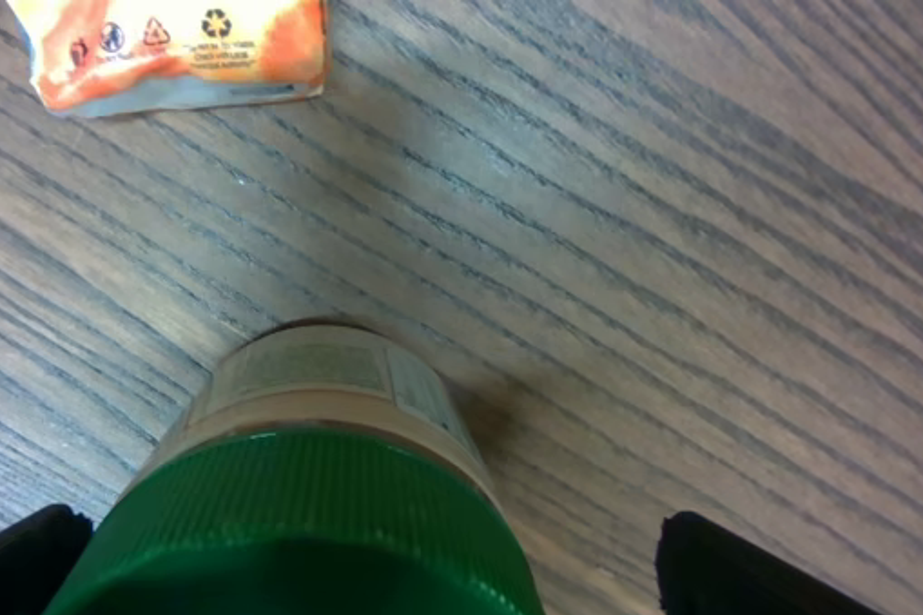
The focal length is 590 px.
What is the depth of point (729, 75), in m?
0.130
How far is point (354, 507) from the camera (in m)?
0.066
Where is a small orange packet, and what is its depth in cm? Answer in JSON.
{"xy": [131, 55], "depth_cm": 9.7}
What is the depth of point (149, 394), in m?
0.140
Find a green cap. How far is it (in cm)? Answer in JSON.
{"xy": [301, 541], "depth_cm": 6.1}
